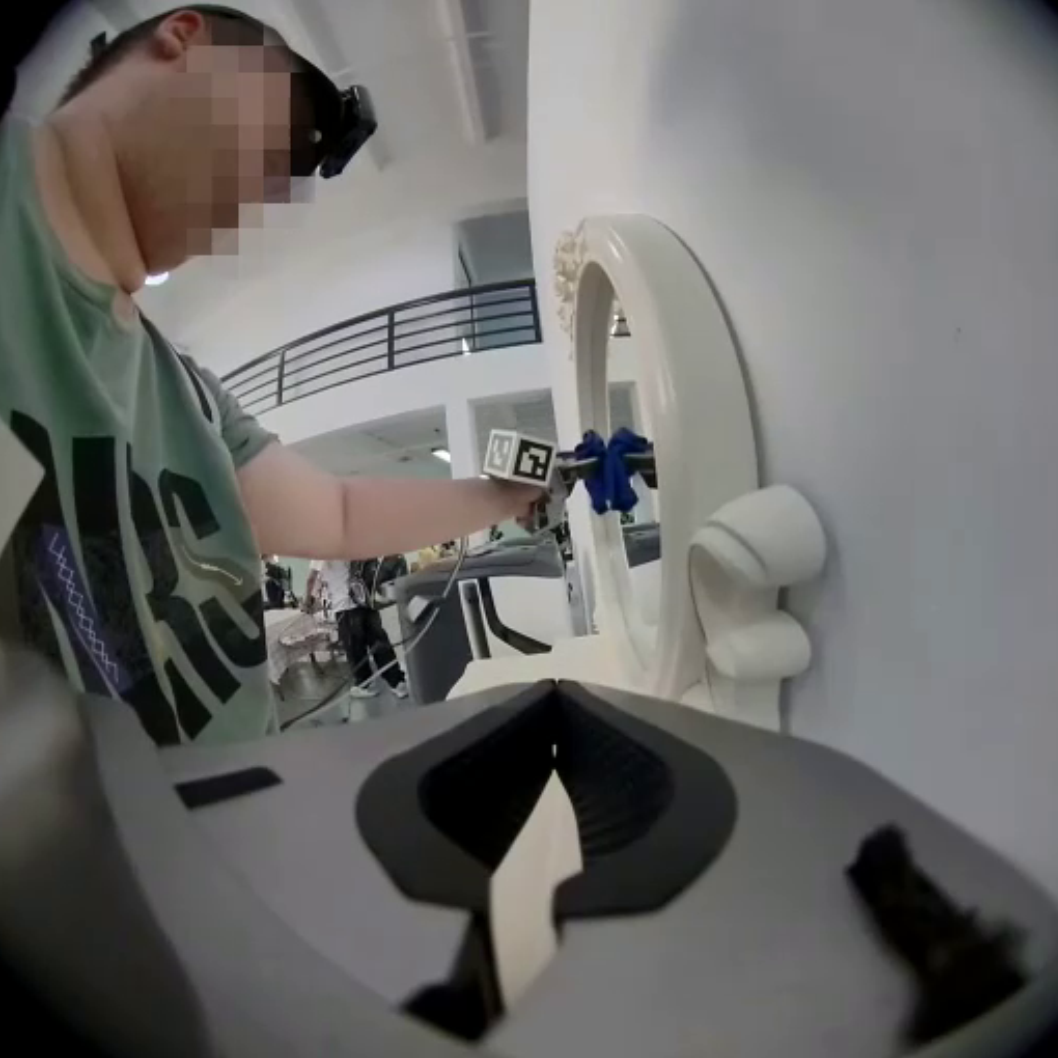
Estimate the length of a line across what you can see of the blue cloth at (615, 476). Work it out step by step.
Actual size ≈ 12.0 cm
Edge pixels: (612, 439), (618, 511)
Apparent size = sqrt((618 - 612)^2 + (511 - 439)^2) = 72 px
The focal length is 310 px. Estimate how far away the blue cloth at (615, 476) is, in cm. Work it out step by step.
Depth = focal length * actual size / apparent size = 310 * 12.0 / 72 = 51.7 cm
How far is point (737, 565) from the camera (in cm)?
12.5
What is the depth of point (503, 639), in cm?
109.3
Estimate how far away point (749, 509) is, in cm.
12.8
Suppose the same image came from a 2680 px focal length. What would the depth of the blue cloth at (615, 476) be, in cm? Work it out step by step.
Depth = focal length * actual size / apparent size = 2680 * 12.0 / 72 = 446.7 cm
